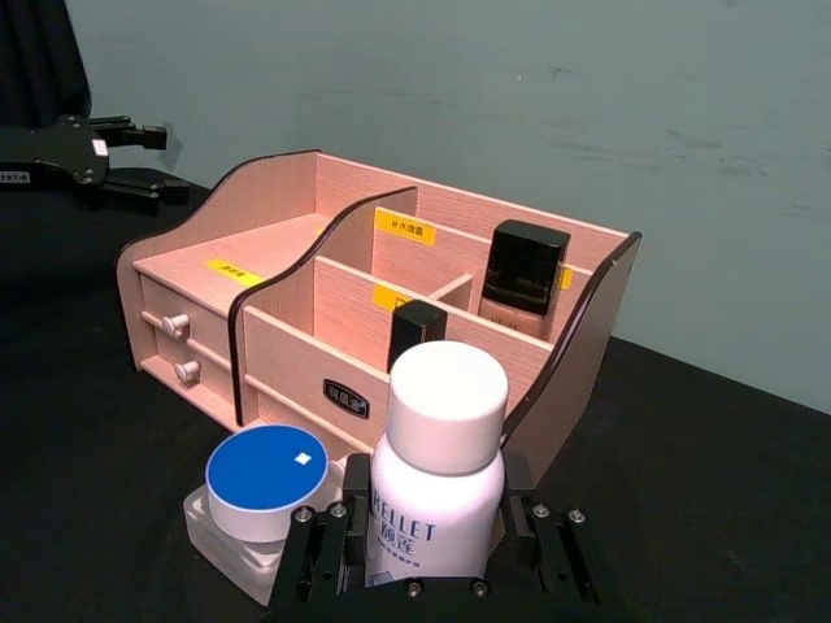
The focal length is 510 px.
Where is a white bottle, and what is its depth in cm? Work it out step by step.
Pixel: (436, 476)
Opposite edges: (371, 461), (502, 468)
Apparent size = √((502 - 371)² + (468 - 461)²) = 131 px
Actual size ≈ 3.7 cm
Depth = focal length · actual size / apparent size = 510 · 3.7 / 131 = 14.4 cm
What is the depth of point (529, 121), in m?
0.48
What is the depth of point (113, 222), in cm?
61.5
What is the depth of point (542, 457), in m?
0.29
